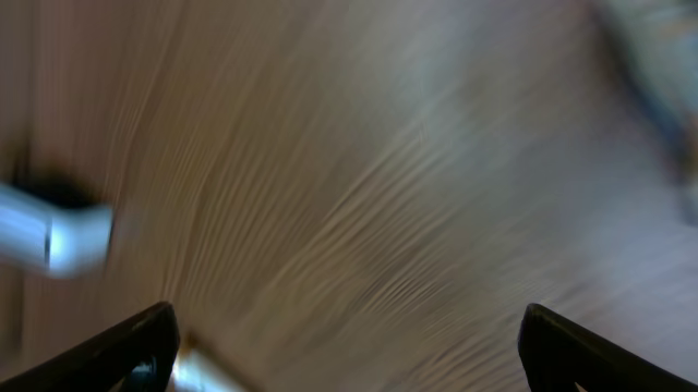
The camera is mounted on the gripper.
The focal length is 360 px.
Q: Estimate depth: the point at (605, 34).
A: 19.1 centimetres.
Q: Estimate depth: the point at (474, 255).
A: 27.2 centimetres.
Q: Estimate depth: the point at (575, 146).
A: 21.8 centimetres.
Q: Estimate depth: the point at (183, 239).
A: 40.1 centimetres.
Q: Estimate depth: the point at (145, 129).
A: 35.5 centimetres.
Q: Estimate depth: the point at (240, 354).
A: 45.0 centimetres.
